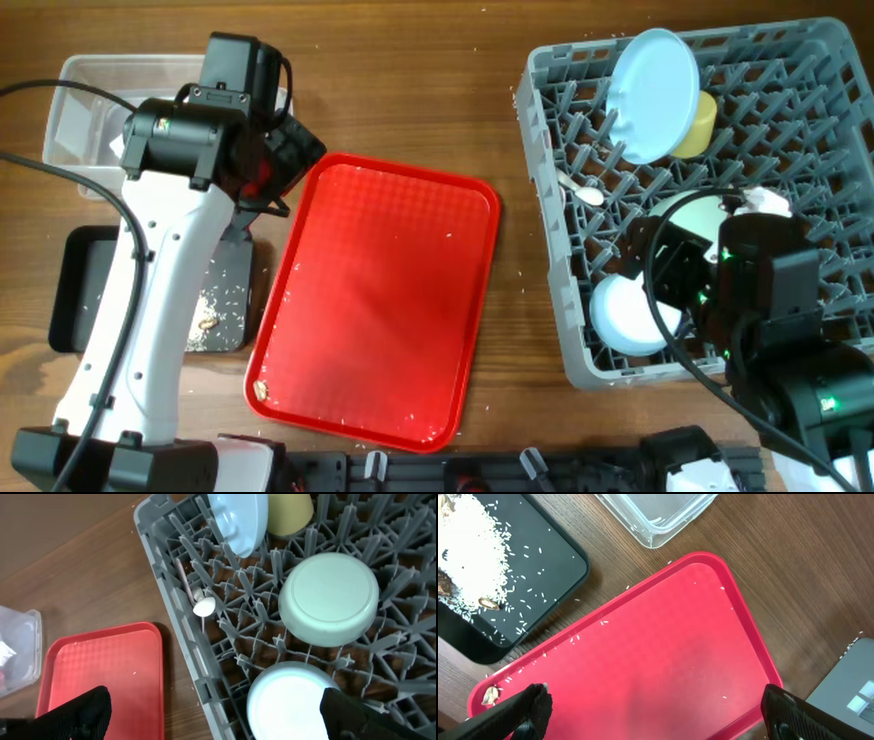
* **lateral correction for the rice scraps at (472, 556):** Left.
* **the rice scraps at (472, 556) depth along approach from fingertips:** 209 mm.
